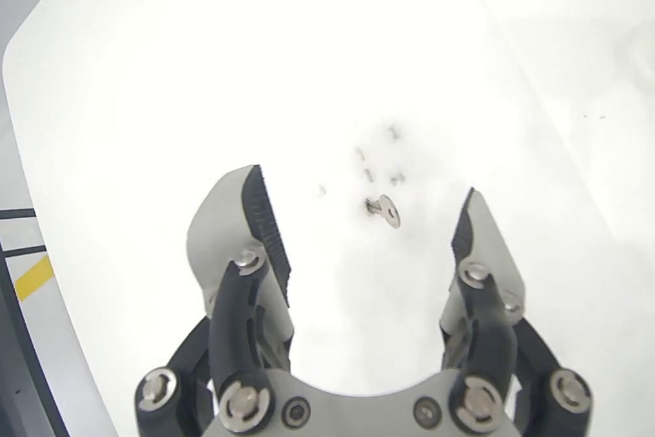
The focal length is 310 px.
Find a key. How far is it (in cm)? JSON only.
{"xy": [385, 211], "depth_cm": 19.1}
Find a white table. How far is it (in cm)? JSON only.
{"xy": [303, 13], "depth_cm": 20.1}
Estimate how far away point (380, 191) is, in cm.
19.2
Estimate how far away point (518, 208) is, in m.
0.171
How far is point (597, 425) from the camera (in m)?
0.163
